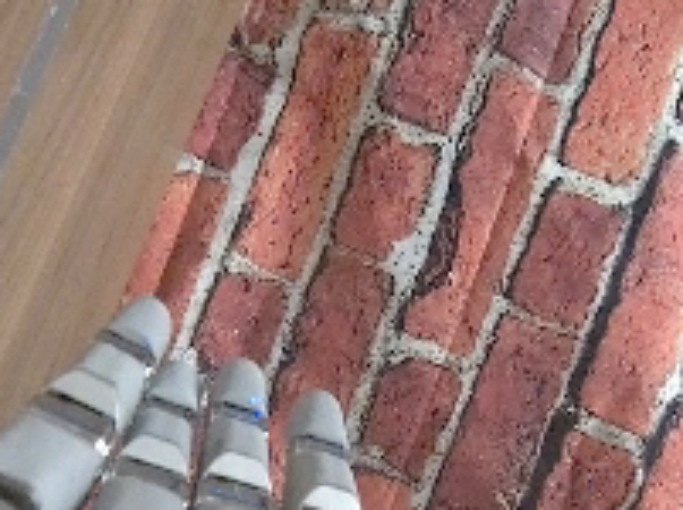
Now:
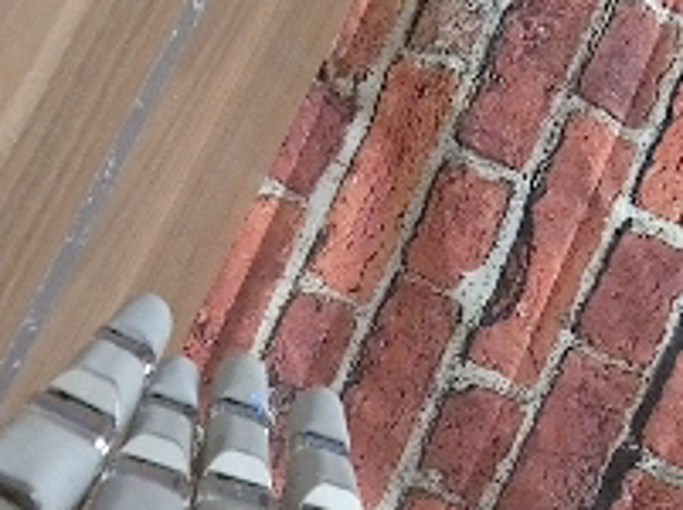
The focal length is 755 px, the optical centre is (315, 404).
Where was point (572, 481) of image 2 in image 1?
[512, 447]
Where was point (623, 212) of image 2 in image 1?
[551, 172]
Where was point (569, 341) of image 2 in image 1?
[503, 307]
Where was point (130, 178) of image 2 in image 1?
[20, 170]
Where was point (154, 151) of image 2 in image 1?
[46, 139]
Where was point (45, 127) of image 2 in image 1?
out of view
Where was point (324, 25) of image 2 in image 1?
out of view
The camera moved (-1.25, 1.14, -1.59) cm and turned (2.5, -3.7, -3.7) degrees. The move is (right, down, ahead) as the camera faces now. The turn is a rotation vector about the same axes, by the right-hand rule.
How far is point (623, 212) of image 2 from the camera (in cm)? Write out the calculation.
Match in image 1: (551, 172)
Lens distortion: small, but non-square pixels can throw off triangulation
Depth: about 54.9 cm
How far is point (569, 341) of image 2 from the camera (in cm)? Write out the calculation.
Match in image 1: (503, 307)
Lens distortion: small, but non-square pixels can throw off triangulation
Depth: about 55.2 cm
